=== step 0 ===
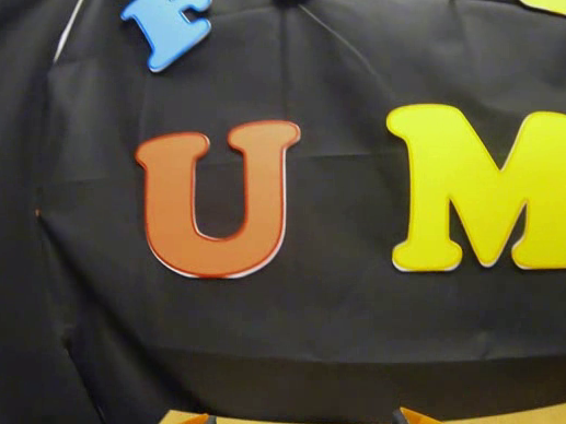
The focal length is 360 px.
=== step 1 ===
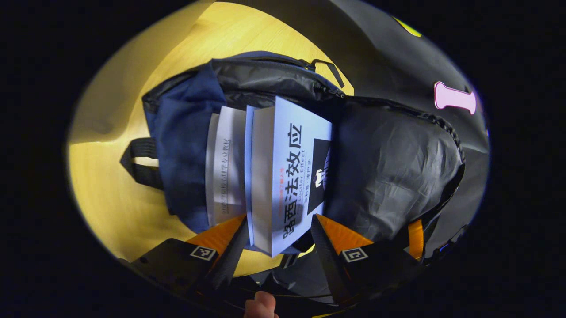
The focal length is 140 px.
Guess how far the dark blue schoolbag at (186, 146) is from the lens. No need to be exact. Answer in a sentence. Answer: The camera is 12 cm from the dark blue schoolbag at (186, 146).
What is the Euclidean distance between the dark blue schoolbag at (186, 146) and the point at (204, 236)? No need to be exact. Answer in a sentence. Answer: That's roughly 10 cm.
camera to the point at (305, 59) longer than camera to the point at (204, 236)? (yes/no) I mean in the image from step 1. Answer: yes
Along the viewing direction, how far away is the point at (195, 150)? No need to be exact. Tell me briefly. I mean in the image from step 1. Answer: 13 cm from the camera.
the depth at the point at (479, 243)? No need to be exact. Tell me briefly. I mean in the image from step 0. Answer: About 45 cm.
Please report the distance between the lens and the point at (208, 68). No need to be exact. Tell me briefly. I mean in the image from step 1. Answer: Close to 10 cm.
